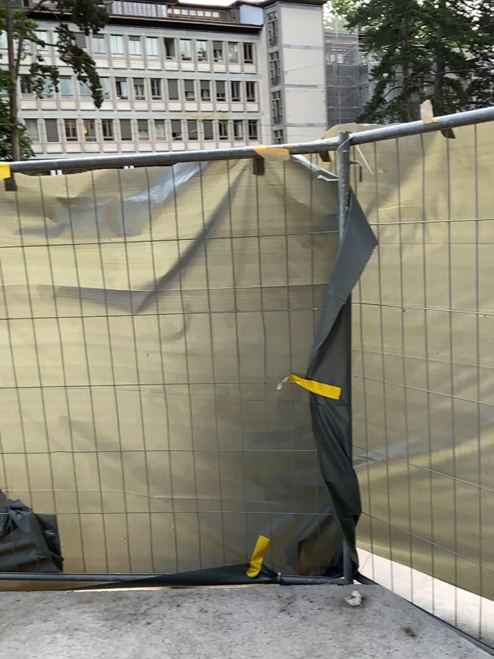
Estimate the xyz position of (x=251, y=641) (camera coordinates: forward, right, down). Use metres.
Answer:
(2.40, 0.02, 1.09)

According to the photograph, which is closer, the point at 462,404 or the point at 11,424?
the point at 462,404

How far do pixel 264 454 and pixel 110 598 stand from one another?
867 mm

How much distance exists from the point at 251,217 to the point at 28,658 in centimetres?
180

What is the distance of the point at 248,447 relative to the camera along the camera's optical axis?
2.99 m

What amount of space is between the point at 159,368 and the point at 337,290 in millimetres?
852

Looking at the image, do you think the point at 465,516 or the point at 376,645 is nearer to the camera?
the point at 376,645

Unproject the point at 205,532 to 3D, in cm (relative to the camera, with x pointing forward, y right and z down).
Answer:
(311, -19, 92)

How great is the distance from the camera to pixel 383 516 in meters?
3.17

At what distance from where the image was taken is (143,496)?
10.4 ft

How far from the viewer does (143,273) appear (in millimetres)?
2840

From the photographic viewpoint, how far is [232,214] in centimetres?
270

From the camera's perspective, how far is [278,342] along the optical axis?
9.17 ft

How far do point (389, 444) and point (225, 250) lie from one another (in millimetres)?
1144

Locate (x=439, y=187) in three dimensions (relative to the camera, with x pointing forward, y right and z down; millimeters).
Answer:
(2539, 691, -508)

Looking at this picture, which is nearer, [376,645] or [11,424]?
[376,645]

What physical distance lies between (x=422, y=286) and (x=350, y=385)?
0.50 metres

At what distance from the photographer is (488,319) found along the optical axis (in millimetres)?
2620

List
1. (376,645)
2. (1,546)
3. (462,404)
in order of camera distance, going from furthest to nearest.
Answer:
1. (1,546)
2. (462,404)
3. (376,645)

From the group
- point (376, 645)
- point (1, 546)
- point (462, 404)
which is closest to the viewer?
point (376, 645)

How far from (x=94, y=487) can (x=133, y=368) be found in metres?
0.64

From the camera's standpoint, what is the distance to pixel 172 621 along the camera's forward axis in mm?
2588

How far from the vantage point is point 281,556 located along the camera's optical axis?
3023 millimetres
